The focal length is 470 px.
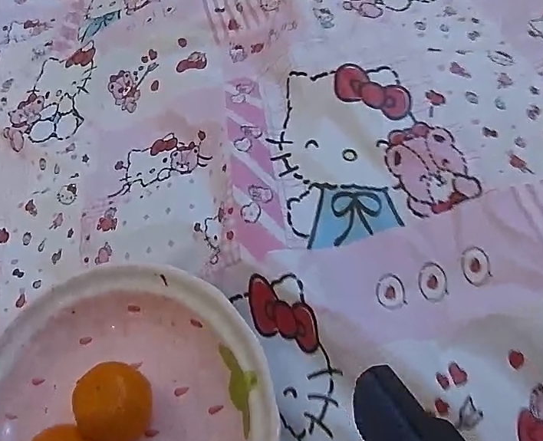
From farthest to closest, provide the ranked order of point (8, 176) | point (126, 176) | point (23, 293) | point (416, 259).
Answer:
1. point (8, 176)
2. point (126, 176)
3. point (23, 293)
4. point (416, 259)

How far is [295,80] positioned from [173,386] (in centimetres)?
21.3

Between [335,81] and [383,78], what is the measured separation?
0.106 feet

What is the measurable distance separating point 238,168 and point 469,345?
0.166 m

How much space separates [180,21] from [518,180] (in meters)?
0.323

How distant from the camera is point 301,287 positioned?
0.229 meters

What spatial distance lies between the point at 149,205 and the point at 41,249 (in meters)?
0.090

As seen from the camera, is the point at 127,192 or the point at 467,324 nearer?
the point at 467,324

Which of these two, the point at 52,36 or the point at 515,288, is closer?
the point at 515,288

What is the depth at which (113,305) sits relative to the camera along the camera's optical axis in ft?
0.885

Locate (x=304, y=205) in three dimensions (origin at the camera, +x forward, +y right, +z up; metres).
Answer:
(0.266, 0.018, 0.008)

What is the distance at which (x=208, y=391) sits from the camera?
9.31 inches

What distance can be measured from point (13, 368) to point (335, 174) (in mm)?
231

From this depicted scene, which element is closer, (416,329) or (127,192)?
(416,329)

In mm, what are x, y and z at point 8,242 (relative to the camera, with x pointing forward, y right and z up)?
(317, -196, -16)

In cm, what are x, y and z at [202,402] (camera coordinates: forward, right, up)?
(23.6, -3.4, -9.6)

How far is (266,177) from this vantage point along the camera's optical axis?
0.919 ft

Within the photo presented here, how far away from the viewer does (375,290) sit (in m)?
0.227

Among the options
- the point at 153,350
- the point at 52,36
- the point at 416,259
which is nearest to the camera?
the point at 416,259

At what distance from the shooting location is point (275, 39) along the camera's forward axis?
35.1cm

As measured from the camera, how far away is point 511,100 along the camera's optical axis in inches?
10.05

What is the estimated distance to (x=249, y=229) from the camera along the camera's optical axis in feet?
0.834

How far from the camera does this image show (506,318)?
19.7 cm
